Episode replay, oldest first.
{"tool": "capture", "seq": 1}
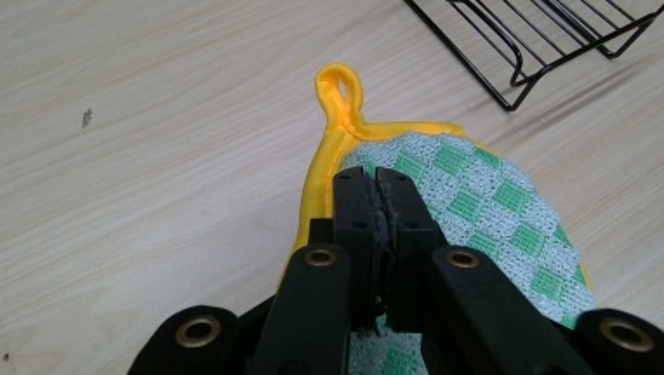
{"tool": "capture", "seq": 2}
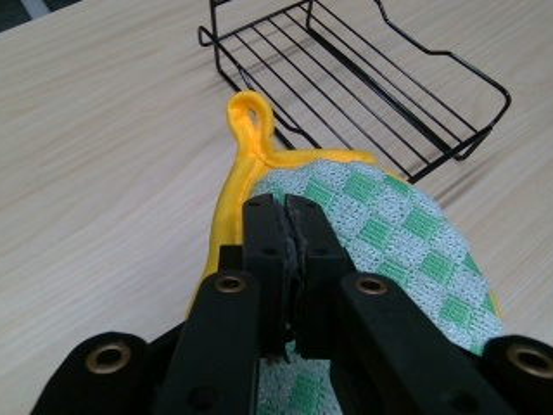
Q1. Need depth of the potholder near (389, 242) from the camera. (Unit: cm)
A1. Around 13 centimeters.

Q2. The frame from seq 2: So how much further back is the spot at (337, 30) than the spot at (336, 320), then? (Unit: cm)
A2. My estimate is 30 centimeters.

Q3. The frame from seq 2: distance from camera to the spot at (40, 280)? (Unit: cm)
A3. I'd say 24 centimeters.

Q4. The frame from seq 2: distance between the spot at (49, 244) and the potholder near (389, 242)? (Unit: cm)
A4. Roughly 24 centimeters in a straight line.

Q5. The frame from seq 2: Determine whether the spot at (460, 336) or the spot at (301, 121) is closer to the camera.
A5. Pretty sure it's the spot at (460, 336).

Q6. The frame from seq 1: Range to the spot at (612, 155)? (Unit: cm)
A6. 26 centimeters from the camera.

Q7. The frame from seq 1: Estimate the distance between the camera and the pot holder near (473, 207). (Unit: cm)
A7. Maybe 13 centimeters.

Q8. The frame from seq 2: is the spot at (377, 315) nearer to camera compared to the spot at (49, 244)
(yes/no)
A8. Yes

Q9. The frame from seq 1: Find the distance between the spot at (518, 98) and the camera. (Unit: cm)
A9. The depth is 26 centimeters.

